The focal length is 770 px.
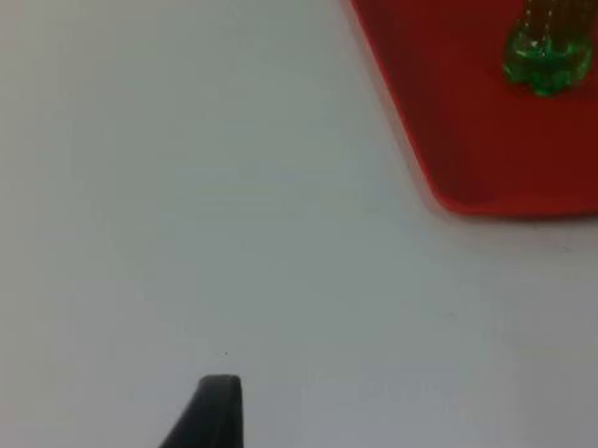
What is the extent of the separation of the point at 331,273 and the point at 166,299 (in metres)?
0.10

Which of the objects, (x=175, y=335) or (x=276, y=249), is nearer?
(x=175, y=335)

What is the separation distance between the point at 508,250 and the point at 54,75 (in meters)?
0.36

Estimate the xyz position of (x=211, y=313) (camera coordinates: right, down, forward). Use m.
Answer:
(-0.052, 0.053, 0.459)

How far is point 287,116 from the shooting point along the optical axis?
0.56m

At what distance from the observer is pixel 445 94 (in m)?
0.57

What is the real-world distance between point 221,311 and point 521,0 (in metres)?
0.37

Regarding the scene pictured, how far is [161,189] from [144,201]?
0.56 inches

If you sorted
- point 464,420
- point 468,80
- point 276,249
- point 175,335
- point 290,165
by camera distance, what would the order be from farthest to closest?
point 468,80, point 290,165, point 276,249, point 175,335, point 464,420

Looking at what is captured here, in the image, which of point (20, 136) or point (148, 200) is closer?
point (148, 200)

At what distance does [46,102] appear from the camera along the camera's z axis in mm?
580

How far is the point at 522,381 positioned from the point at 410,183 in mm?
152

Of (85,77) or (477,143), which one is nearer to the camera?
(477,143)

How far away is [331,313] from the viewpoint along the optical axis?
1.499ft

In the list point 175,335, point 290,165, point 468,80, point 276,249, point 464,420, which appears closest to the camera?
point 464,420

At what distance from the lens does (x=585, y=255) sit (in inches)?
18.91

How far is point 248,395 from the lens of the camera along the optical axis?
16.73 inches

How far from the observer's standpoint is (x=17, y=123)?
0.57 m

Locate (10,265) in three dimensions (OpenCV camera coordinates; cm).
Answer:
(-18.2, 2.6, 48.4)

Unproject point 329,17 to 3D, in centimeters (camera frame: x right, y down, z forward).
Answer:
(2.5, -17.0, 63.6)

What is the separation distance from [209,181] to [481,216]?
0.591ft

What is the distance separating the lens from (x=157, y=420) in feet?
1.36

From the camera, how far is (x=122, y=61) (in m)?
0.61
